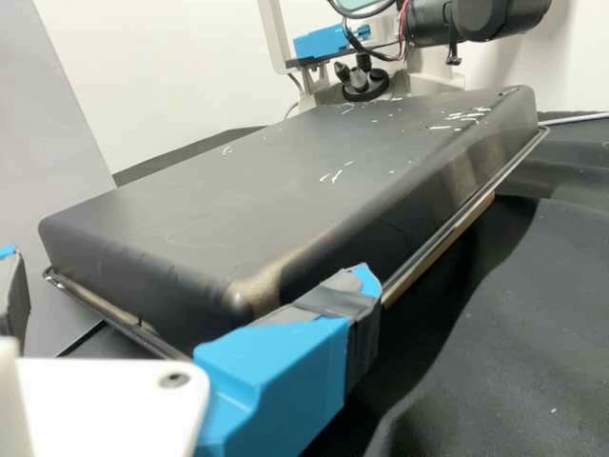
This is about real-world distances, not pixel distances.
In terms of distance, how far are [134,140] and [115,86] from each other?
12.0cm

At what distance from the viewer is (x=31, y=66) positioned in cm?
34.2

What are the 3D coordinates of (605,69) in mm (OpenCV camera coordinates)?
(400, -211, 570)

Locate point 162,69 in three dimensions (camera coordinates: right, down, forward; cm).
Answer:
(-33.0, -37.6, 101.1)

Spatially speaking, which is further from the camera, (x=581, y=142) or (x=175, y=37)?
(x=175, y=37)

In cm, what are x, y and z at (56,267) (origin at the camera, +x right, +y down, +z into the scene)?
(-18.9, 2.9, 33.2)

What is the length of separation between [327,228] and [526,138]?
24.5 centimetres

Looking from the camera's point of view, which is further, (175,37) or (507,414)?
(175,37)

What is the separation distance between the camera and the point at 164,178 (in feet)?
1.17

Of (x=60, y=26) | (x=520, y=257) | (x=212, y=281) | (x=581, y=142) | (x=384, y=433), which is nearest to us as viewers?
(x=212, y=281)

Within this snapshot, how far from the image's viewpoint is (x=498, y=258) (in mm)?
334

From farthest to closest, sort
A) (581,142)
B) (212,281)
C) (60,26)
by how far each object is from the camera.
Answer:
(60,26) → (581,142) → (212,281)

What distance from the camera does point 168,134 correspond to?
3.425ft

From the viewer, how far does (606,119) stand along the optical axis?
536mm

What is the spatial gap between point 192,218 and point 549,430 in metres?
0.21

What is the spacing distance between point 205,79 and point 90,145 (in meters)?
0.77

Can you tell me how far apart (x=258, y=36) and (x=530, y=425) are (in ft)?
3.14

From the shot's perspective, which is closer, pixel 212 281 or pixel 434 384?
pixel 212 281

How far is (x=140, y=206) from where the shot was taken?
0.980 ft

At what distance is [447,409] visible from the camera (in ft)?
0.74

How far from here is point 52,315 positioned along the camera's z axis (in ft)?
1.19

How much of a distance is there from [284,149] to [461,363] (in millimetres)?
209

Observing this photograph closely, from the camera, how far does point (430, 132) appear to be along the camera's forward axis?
0.985 ft
